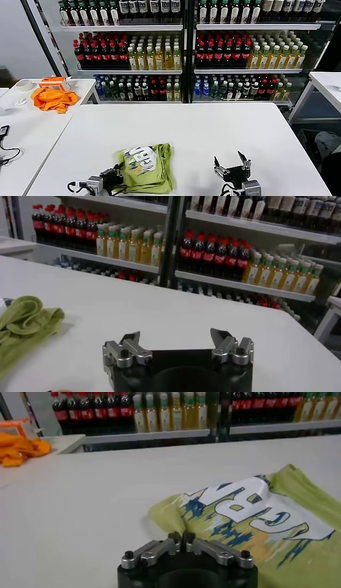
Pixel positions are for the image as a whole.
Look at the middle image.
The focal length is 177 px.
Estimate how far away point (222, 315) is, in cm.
52.7
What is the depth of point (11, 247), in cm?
79.9
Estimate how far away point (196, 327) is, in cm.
44.5
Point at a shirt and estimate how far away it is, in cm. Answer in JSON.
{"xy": [21, 324], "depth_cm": 30.1}
